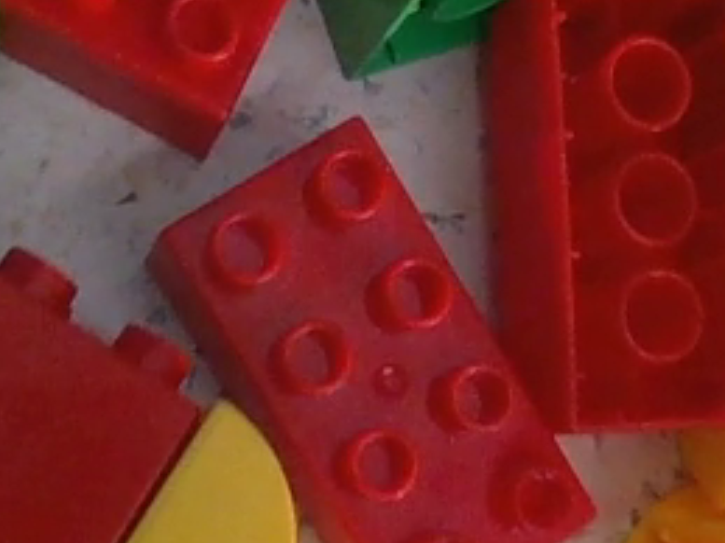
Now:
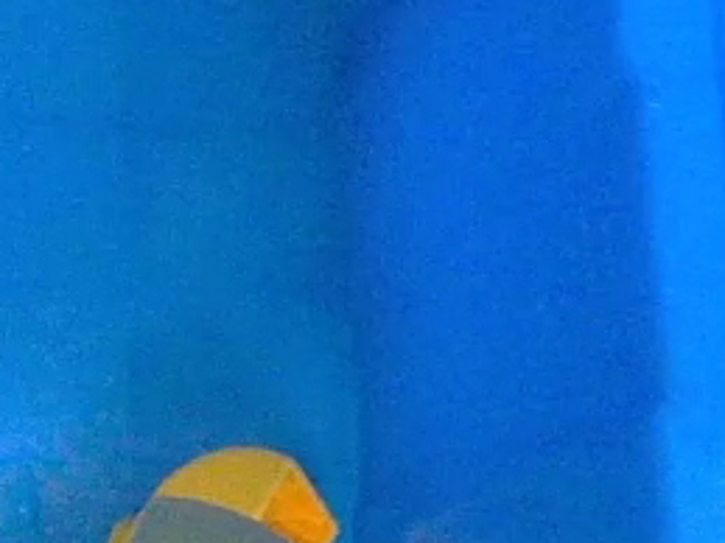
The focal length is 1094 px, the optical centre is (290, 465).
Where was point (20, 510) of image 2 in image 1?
out of view
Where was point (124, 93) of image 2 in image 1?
out of view
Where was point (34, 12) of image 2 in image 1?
out of view
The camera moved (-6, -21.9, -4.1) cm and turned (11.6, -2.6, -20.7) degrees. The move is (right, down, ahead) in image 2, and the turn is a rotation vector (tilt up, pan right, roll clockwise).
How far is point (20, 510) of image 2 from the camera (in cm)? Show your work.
Match in image 1: out of view, so can't triangulate
Depth ≈ 19.9 cm
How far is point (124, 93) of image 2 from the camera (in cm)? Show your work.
Match in image 1: out of view, so can't triangulate
Depth ≈ 21.1 cm
